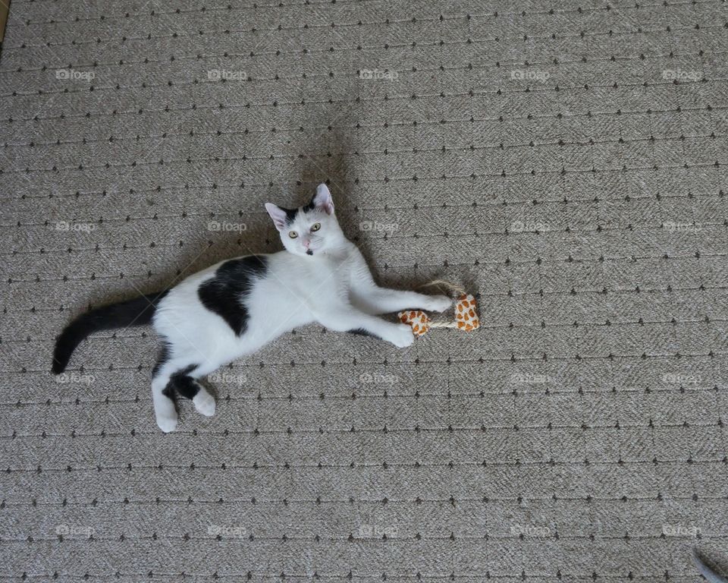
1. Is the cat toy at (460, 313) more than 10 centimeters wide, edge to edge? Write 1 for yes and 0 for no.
0
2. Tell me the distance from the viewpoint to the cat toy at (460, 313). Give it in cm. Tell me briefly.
Around 106.4 centimeters.
